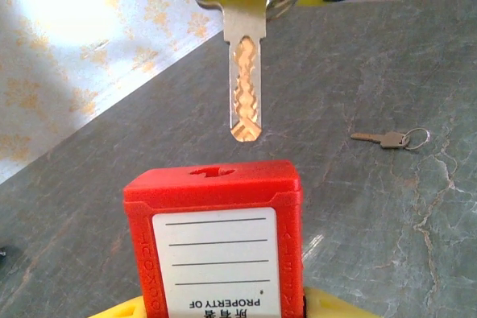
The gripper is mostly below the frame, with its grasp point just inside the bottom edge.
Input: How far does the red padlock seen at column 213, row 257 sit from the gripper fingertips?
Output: 30mm
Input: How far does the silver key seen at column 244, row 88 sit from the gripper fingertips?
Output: 62mm
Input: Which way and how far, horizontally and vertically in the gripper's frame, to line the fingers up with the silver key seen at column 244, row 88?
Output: 3mm to the right and 62mm up
